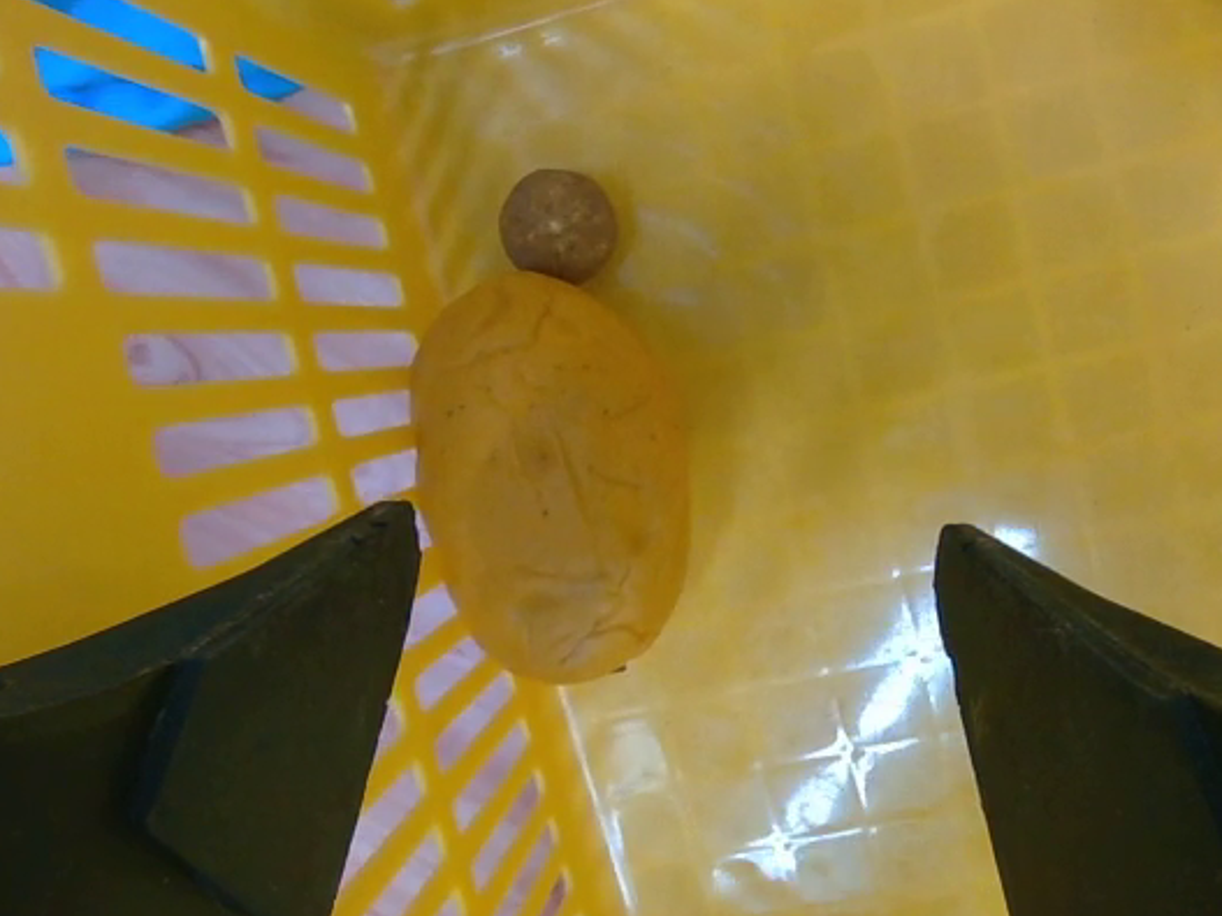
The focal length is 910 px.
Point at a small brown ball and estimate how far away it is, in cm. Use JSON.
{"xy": [557, 226], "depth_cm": 21.3}
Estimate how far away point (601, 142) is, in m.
0.231
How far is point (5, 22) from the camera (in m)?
0.125
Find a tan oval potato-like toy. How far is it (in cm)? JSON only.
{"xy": [550, 469], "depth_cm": 18.3}
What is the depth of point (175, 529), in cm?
13.7
